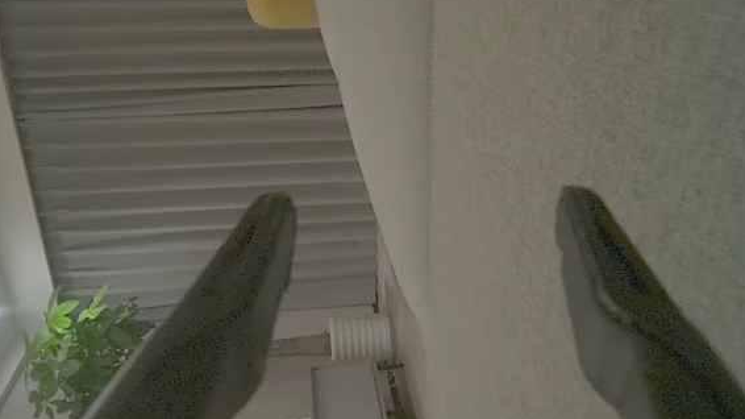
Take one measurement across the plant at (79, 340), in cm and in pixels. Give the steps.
Physical size ≈ 61.6 cm
Edge pixels: (31, 403), (106, 306)
Apparent size = √((106 - 31)² + (403 - 306)²) = 123 px
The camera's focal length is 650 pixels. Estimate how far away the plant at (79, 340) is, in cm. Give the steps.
Depth = focal length × physical size / apparent size = 650 × 61.6 / 123 = 325.5 cm
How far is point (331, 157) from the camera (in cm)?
413.1
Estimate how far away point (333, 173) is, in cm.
416.5
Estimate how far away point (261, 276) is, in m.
0.090
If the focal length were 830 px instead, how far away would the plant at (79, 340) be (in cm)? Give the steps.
Depth = focal length × physical size / apparent size = 830 × 61.6 / 123 = 415.7 cm
